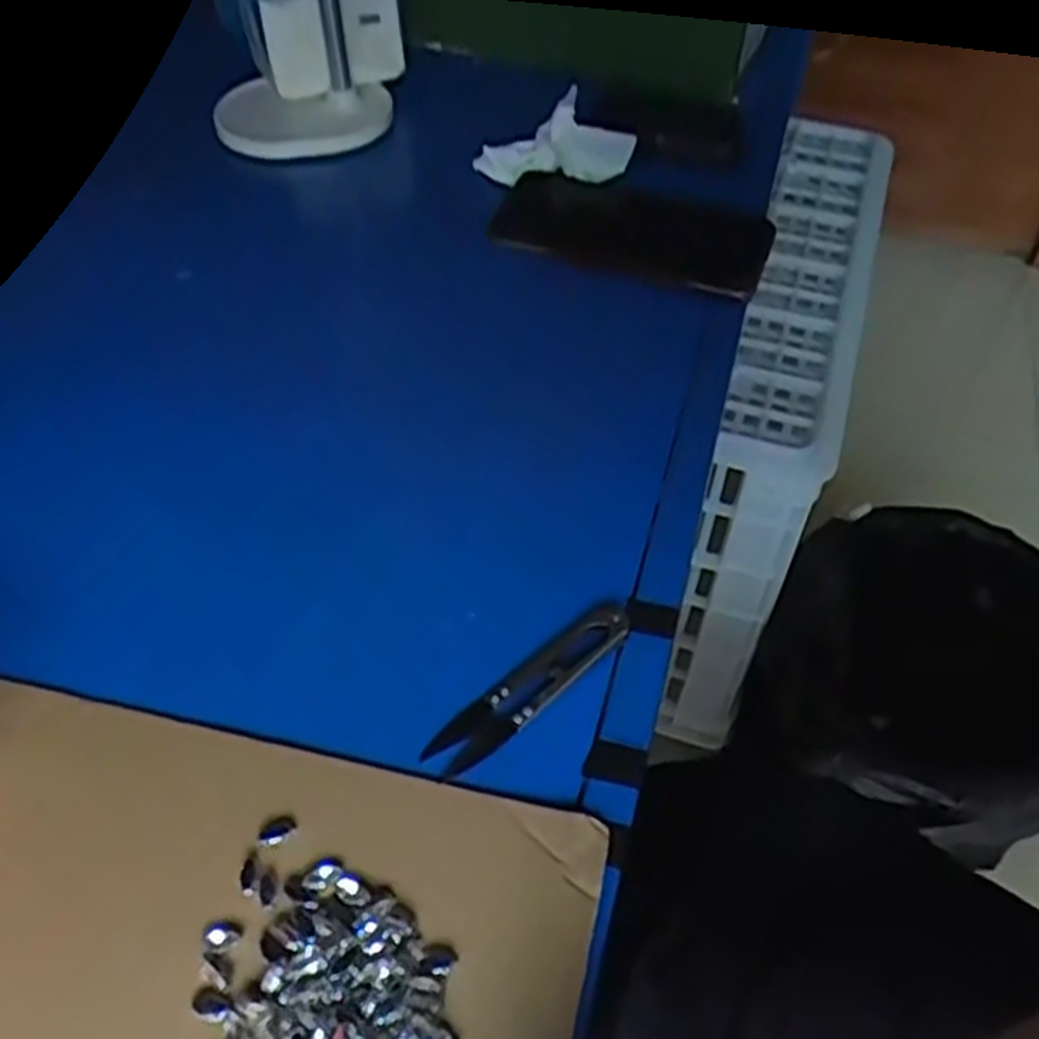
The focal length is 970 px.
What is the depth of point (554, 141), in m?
0.602
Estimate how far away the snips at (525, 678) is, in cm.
39.8
